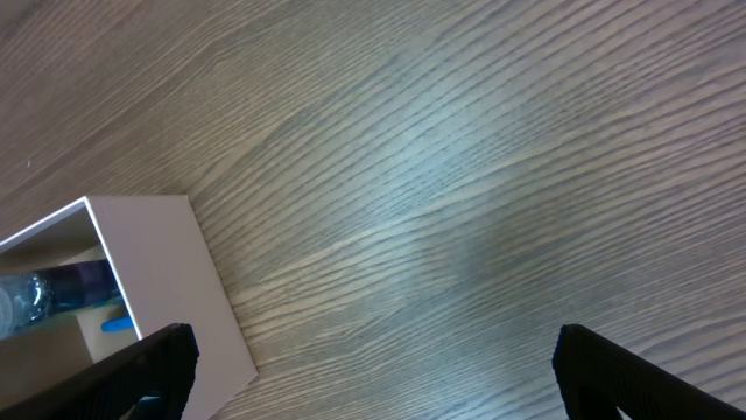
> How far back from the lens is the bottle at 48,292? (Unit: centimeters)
29.0 cm.
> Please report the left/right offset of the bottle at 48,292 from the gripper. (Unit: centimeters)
Left by 25.0 cm.
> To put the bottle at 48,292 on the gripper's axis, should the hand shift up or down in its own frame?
Down.
